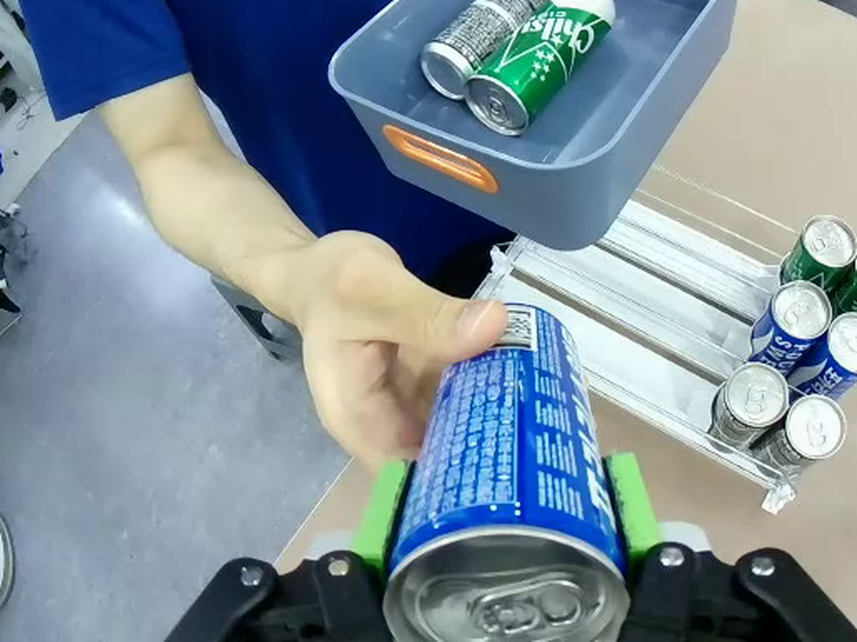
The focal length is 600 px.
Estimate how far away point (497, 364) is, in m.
0.165
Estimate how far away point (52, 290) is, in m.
1.909
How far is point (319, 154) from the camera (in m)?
0.518
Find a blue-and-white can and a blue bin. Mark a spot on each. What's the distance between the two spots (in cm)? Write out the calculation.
Blue-and-white can: pixel (499, 429), depth ~ 13.2 cm
Blue bin: pixel (676, 55), depth ~ 32.4 cm
Offset across the image ~ 19.9 cm
Depth offset = 32.4 - 13.2 = 19.2 cm
Distance = sqrt(offset across the image**2 + depth offset**2) = sqrt(19.9**2 + 19.2**2) = 27.7 cm
